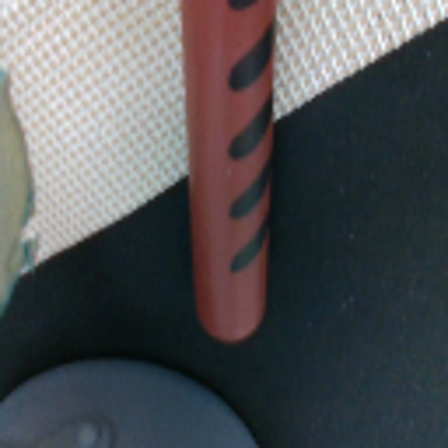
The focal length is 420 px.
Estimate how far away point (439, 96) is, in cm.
10.2
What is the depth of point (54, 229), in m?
0.12
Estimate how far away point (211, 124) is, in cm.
8.4
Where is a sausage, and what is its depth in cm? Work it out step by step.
Pixel: (229, 176)
Endpoints: (190, 171), (271, 171)
Size in pixels = 271 − 190 = 81 px
Physical size ≈ 1.7 cm
Depth = focal length × physical size / size in pixels = 420 × 1.7 / 81 = 8.8 cm
